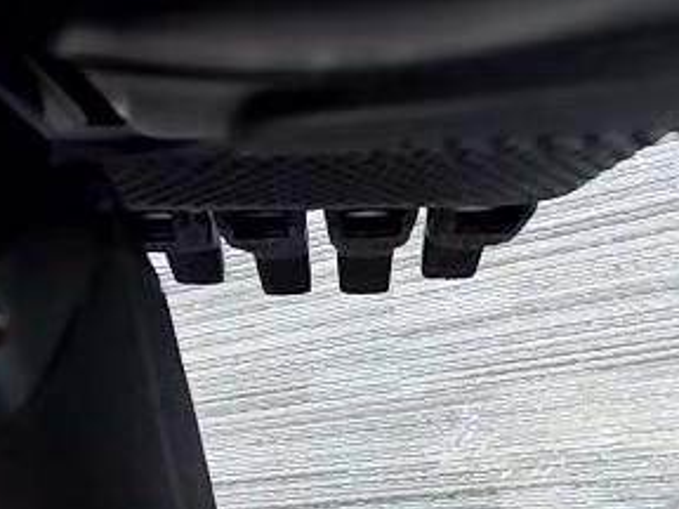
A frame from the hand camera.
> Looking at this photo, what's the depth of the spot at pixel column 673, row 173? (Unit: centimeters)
60.6
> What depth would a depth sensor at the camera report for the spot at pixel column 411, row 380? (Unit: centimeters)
61.6
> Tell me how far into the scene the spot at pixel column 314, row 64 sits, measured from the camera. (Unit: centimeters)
5.5
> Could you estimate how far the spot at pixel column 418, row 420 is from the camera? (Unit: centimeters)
60.2
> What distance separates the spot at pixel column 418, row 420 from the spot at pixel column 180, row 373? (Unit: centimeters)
55.1
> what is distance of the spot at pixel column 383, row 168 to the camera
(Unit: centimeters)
8.1
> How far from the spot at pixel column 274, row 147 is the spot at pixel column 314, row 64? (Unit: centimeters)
1.0
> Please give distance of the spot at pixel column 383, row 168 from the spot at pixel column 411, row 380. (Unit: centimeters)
55.2
